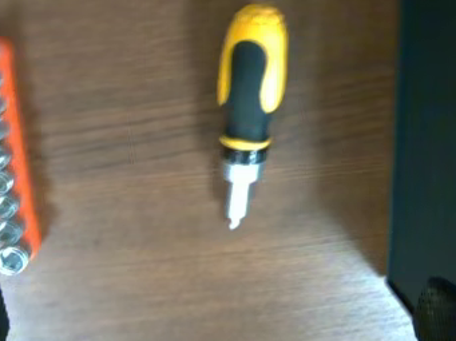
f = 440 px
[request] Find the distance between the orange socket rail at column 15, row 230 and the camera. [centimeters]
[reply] 22 centimeters
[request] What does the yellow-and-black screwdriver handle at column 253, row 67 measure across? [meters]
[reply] 0.03 meters
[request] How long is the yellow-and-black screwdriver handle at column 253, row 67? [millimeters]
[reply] 68 millimeters
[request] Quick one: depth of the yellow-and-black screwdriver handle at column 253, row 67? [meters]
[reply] 0.20 meters
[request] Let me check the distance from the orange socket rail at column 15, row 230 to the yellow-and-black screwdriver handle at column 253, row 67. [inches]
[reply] 6 inches
